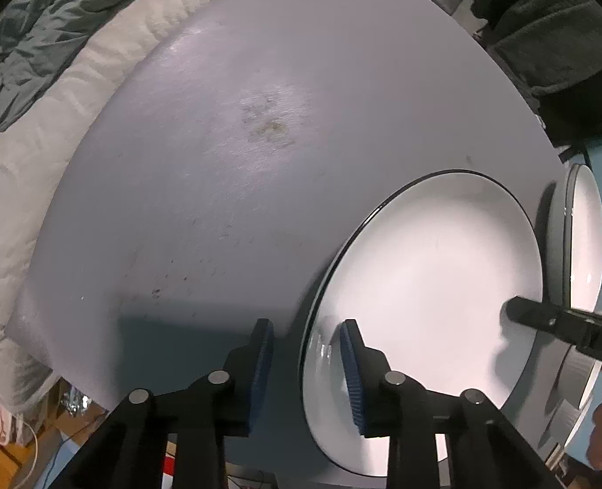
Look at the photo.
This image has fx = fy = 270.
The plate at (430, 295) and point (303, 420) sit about 9.8 cm from each other.
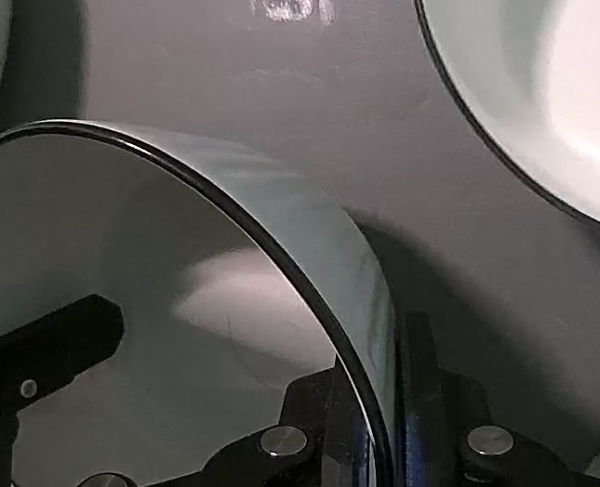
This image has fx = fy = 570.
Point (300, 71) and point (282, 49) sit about 0.9 cm from each other.
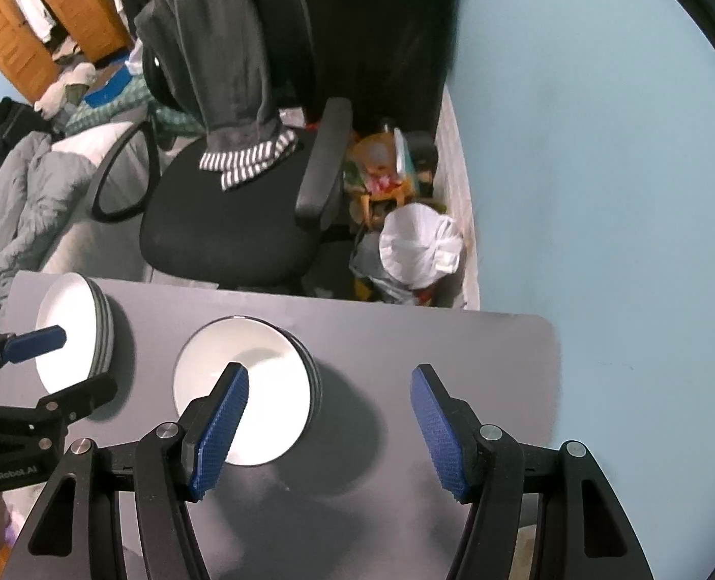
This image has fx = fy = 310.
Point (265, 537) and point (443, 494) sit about 18.4 cm from each other.
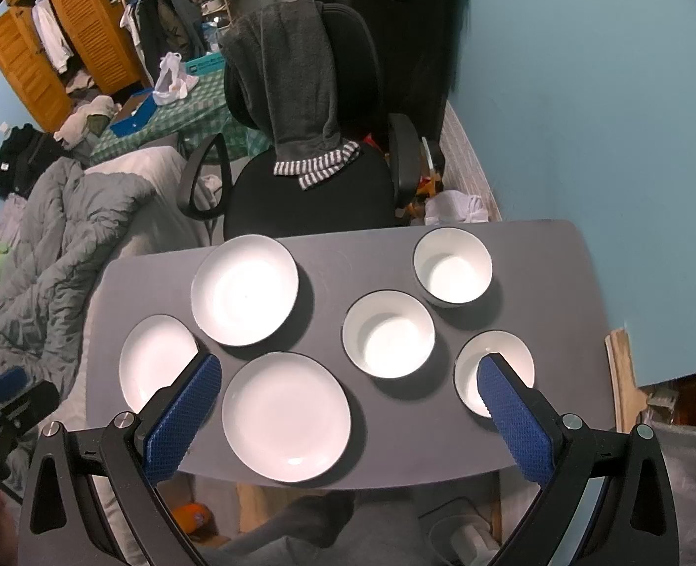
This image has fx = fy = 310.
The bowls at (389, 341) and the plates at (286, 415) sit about 16.1 cm from each other.
